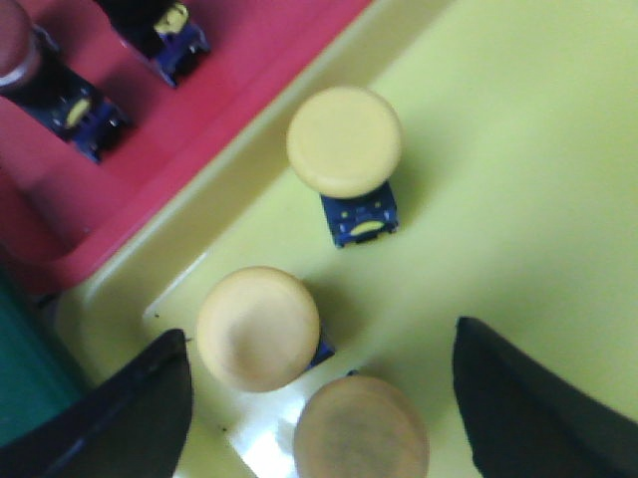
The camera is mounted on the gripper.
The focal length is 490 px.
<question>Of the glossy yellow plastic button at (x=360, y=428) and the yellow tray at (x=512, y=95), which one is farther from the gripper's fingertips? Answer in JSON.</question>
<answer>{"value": "yellow tray"}</answer>
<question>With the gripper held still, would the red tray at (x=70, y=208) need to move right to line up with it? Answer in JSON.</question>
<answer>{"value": true}</answer>
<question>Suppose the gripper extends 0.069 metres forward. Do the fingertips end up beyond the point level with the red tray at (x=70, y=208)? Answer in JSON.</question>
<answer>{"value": false}</answer>
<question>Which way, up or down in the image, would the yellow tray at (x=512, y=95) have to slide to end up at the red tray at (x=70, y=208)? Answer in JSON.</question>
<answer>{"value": "down"}</answer>
